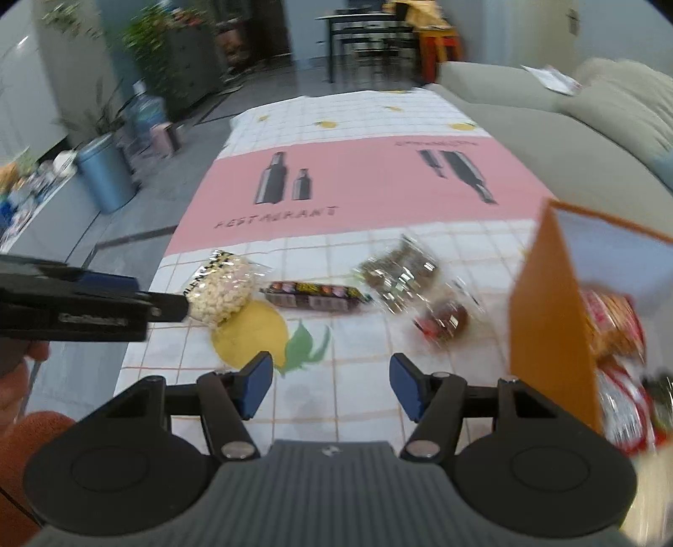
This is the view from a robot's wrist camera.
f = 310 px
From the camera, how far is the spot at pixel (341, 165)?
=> About 49.4 cm.
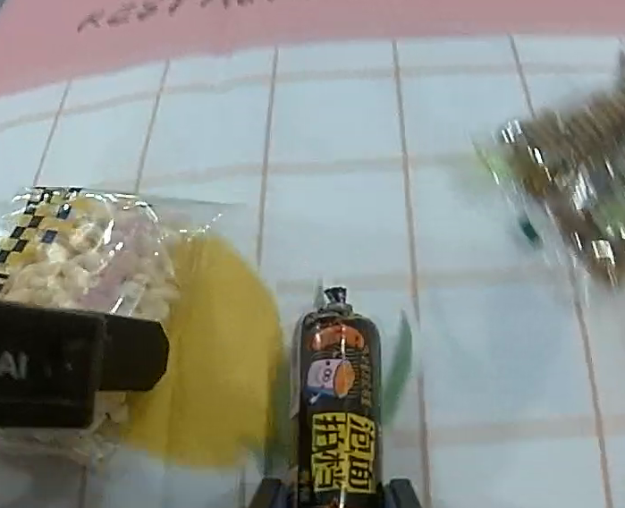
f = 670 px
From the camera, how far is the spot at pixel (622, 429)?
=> About 16.6 cm.
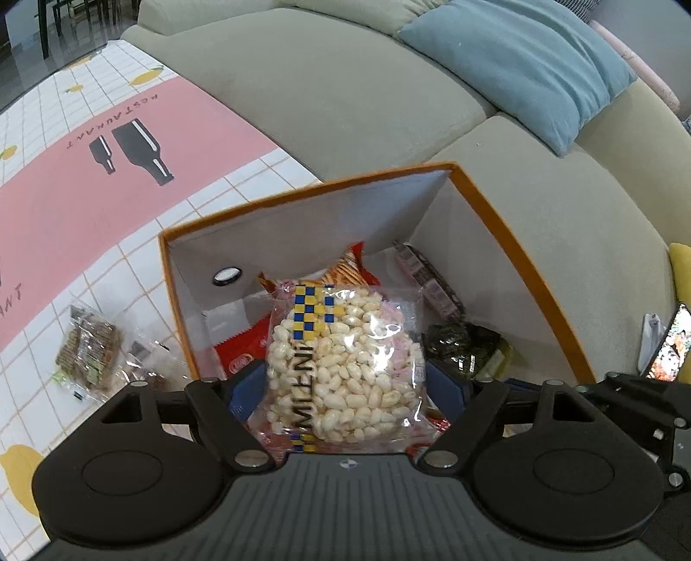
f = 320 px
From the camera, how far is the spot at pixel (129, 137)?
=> About 33.3 cm.
